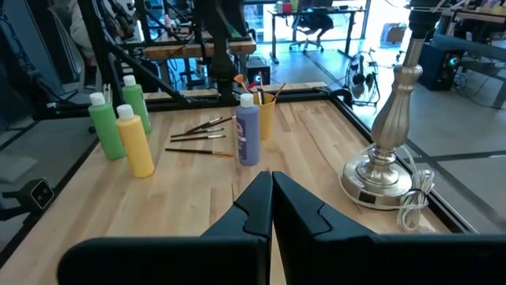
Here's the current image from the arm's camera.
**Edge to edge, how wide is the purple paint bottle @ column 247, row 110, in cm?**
4.6

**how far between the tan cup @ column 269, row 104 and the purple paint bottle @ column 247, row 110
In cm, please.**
12.2

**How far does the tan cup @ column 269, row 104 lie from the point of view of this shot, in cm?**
63.8

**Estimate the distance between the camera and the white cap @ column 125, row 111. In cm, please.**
50.1

